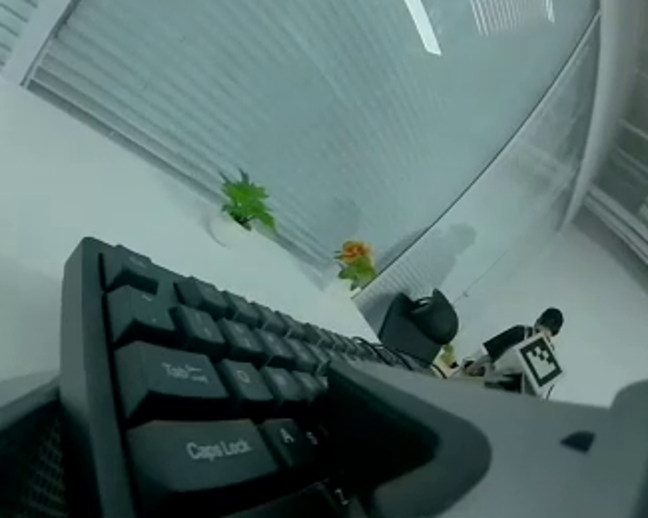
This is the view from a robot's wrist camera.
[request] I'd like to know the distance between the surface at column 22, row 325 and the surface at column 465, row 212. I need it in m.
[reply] Roughly 1.177 meters in a straight line.
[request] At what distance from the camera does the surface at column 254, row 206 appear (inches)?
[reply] 16.5 inches from the camera.
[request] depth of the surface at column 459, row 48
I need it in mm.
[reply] 591 millimeters or so.
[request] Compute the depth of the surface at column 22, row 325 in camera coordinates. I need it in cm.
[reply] About 11.7 centimeters from the camera.
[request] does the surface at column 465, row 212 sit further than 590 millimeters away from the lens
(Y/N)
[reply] Y
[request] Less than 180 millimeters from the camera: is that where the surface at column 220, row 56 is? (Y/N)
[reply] N
